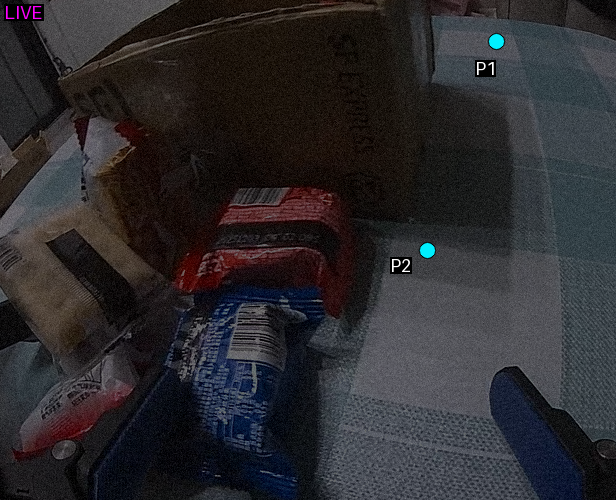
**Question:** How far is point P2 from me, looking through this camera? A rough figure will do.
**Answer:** 17 cm

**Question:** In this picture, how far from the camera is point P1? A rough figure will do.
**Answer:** 32 cm

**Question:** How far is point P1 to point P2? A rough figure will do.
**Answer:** 31 cm

